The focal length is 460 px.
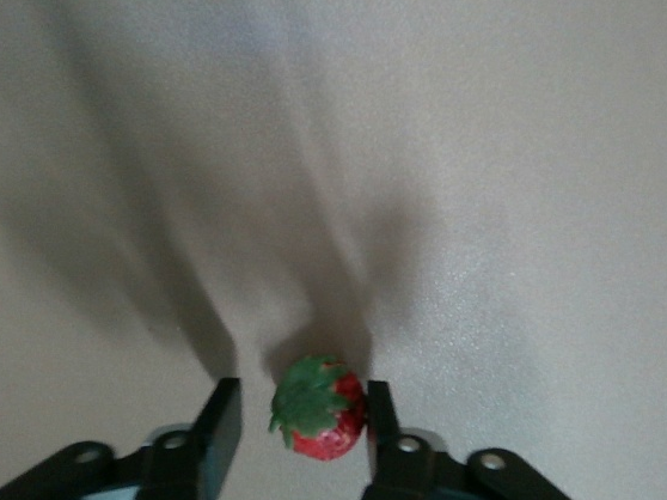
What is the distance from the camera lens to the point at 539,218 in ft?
0.482

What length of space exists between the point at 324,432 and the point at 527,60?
0.123m

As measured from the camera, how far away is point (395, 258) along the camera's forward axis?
0.151 metres

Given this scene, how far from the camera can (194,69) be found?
5.16 inches

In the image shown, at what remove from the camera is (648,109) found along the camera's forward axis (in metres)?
0.136

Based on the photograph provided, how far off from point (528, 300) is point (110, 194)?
0.460 feet

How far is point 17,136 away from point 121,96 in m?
0.035

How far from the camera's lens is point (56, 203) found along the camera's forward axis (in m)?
0.143

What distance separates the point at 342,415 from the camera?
14.1 centimetres

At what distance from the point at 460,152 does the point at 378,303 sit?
5.5 centimetres

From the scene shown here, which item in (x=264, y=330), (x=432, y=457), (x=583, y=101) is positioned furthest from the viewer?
(x=264, y=330)

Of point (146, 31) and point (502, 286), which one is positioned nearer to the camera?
point (146, 31)

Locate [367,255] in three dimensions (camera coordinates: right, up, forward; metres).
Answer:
(0.011, -0.002, 0.150)

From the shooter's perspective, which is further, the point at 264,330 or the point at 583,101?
the point at 264,330

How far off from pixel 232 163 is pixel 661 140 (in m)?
0.130

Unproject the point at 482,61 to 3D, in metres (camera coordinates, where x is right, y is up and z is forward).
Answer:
(0.042, 0.054, 0.131)

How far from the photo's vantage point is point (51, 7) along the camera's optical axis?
0.125 metres

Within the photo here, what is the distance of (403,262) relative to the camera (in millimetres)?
151

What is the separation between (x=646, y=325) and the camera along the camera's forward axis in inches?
6.32

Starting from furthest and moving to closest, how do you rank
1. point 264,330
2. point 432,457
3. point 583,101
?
point 264,330
point 583,101
point 432,457

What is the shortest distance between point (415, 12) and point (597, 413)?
6.09 inches

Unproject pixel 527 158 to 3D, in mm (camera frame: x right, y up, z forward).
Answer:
(59, 28, 141)
